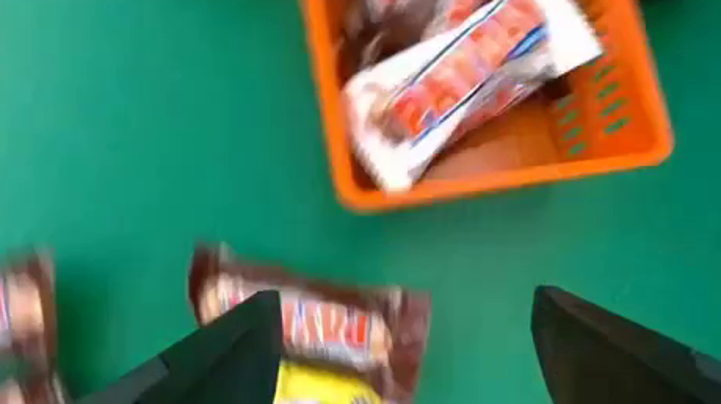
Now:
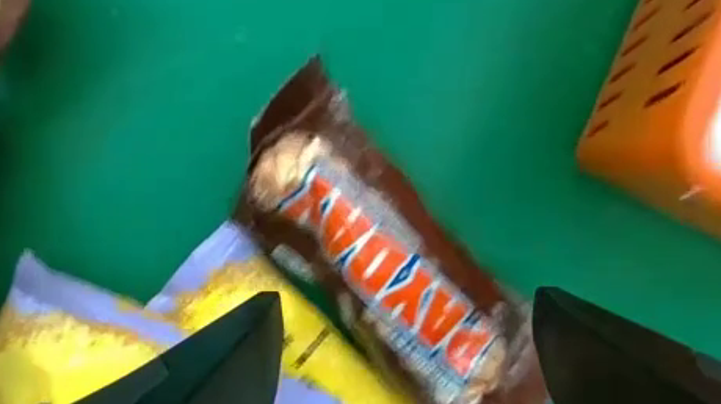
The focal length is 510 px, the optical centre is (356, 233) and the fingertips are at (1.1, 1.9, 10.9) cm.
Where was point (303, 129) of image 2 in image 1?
[212, 274]
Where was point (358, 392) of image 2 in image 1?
[322, 389]
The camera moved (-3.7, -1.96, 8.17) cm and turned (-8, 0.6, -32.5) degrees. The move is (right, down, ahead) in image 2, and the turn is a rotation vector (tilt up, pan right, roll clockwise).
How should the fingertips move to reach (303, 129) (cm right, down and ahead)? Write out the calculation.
Match in image 1: (212, 274)
Lens distortion: small
Without the rotation = (212, 274) rotated by (8, -0.6, 32.5) degrees = (225, 120)
Shift in x = 225 - 303 = -78 px
Pixels from centre = 225 - 356 = -131 px
Depth = (focal length * move right - pixels from centre * move ahead) / shift = (510 * (-3.7) - (-131) * 8.17) / (-78) = (-1887 - (-1070.27)) / (-78) = -816.73 / (-78) = 10.5 cm
Right of the camera = (x - centre x) * depth / focal length = (303 - 356) * 10.5 / 510 = -1.1 cm
Down from the camera = (y - centre y) * depth / focal length = (129 - 233) * 10.5 / 510 = -2.1 cm
Offset = (right, down, depth) - fingertips = (-1.1, -2.1, 10.5) - (1.1, 1.9, 10.9) = (-2.2, -4.0, -0.4) cm
Between the fingers? no
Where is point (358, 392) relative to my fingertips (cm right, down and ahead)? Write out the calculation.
Match in image 1: (322, 389)
Lens distortion: small
Without the rotation = (322, 389) rotated by (8, -0.6, 32.5) degrees = (261, 275)
Shift in y = 275 - 392 = -117 px
Pixels from centre = 275 - 233 = 42 px
Depth = (focal length * move down - pixels from centre * move ahead) / shift = (510 * (-1.96) - 42 * 8.17) / (-117) = (-999.6 - 343.14) / (-117) = -1342.74 / (-117) = 11.5 cm
Right of the camera = (x - centre x) * depth / focal length = (358 - 356) * 11.5 / 510 = 0.0 cm
Down from the camera = (y - centre y) * depth / focal length = (392 - 233) * 11.5 / 510 = 3.6 cm
Offset = (right, down, depth) - fingertips = (0.0, 3.6, 11.5) - (1.1, 1.9, 10.9) = (-1.1, 1.7, 0.6) cm
Between the fingers? no
